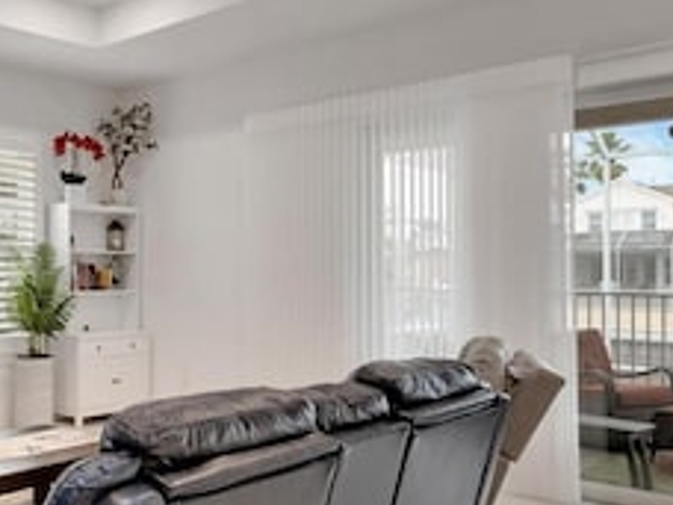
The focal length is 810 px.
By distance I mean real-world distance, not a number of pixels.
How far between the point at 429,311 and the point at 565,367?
31.9 inches

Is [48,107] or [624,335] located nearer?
[624,335]

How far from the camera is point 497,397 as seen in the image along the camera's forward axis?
2671 mm

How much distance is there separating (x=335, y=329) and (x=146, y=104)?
8.19 feet

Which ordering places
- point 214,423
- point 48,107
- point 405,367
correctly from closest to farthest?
point 214,423
point 405,367
point 48,107

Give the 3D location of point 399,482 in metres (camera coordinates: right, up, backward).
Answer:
(0.15, -0.62, -2.29)

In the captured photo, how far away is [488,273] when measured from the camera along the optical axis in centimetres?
485

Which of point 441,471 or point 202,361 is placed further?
point 202,361

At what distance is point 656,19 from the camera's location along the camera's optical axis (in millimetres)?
4489

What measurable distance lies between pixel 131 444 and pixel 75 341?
457 cm

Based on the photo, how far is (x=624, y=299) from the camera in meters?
4.79

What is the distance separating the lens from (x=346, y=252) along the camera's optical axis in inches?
214

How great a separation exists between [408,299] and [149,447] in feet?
12.2

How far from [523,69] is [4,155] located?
3613 mm

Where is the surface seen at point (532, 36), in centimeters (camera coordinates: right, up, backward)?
(102, 119, -481)

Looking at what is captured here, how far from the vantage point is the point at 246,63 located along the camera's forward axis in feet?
19.4

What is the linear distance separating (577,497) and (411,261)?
155cm

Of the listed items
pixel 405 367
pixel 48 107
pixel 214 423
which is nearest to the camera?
pixel 214 423

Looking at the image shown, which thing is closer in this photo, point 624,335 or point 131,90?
point 624,335

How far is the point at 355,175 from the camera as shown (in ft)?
17.7

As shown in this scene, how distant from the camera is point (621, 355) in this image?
4825 millimetres

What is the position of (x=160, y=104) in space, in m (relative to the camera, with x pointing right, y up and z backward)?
(-1.46, 1.20, -6.42)

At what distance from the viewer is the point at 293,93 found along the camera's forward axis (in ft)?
18.7
